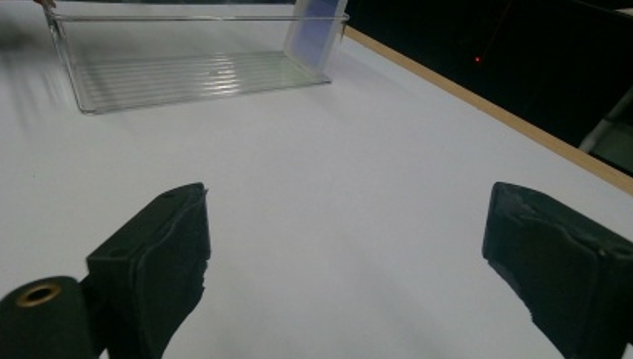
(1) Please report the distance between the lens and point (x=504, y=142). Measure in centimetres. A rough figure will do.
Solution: Around 36 centimetres.
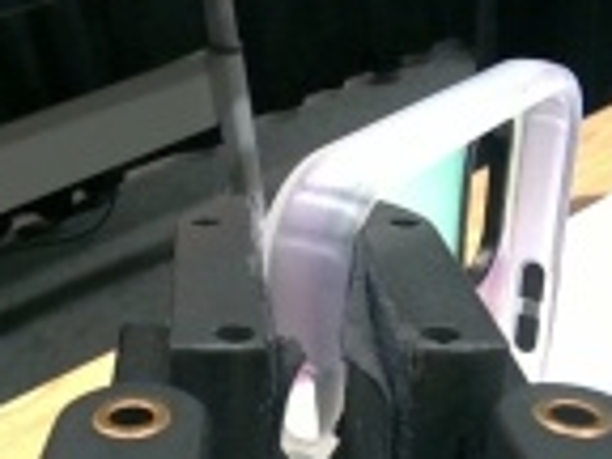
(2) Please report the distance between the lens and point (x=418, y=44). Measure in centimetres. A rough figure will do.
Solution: Around 263 centimetres.
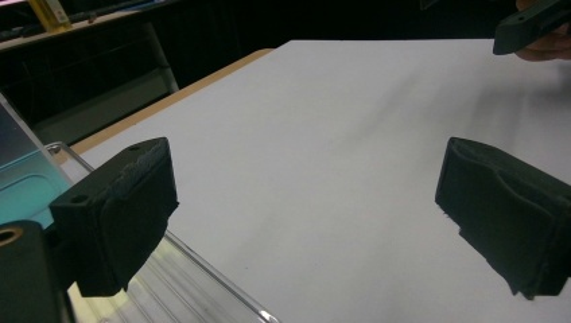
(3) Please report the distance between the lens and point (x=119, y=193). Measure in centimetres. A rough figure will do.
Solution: Around 7 centimetres.
